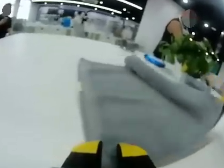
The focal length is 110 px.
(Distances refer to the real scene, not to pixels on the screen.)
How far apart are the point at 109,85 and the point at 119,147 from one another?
16.8 centimetres

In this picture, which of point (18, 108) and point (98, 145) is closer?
point (98, 145)

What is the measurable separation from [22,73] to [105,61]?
0.30 metres

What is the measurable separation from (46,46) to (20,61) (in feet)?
0.70

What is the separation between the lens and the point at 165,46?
2.054 ft

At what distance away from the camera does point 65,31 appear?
2.16 meters

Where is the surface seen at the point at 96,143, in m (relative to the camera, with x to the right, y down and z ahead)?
(-0.014, 0.057, 0.098)

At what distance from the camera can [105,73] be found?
0.31 m

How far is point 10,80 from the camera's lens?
16.5 cm

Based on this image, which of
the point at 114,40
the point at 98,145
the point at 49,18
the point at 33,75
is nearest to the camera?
the point at 98,145

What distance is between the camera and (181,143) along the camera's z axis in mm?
144

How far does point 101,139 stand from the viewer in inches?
4.88

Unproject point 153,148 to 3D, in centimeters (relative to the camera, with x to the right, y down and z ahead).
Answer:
(5.7, 8.4, 12.8)

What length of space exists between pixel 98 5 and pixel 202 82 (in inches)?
204.79

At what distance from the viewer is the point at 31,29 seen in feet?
5.94

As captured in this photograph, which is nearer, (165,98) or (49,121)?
(49,121)

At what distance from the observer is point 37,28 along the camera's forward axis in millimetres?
1863
